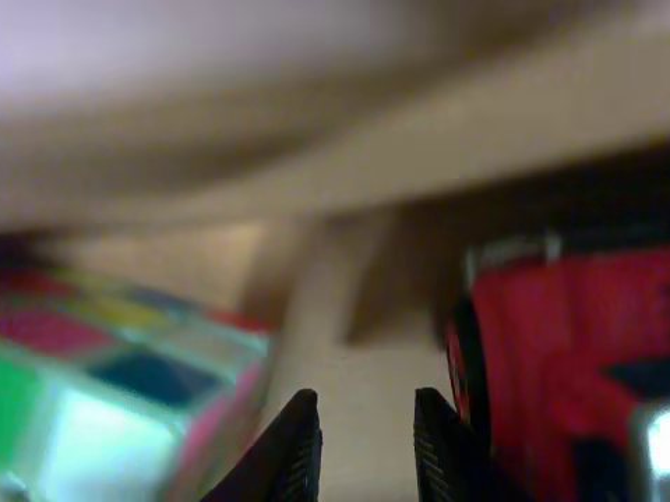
> Estimate how far the spot at 292,102 lies from the spot at 124,122 in the physical scene. Roughly is fine.
roughly 46 mm
> Estimate depth: the spot at 124,122. Roughly is fine.
roughly 127 mm
> If I'm looking through this camera, how far away is the spot at 374,329? Roughly is fine.
roughly 117 mm
> What's the distance from my viewpoint to the spot at 218,272? Roughly is fine.
roughly 123 mm
> Based on this photo, what's the distance between the spot at 385,398 and the spot at 218,272? Roughly is fine.
roughly 55 mm
> For the log: distance between the spot at 374,329 and the spot at 374,181? Roughly is fine.
roughly 38 mm
> Please report the distance between the lens and the spot at 374,181. Roughly is fine.
roughly 117 mm
> Can you tell how far the spot at 292,102 is from the camera? Roughly is fine.
roughly 121 mm
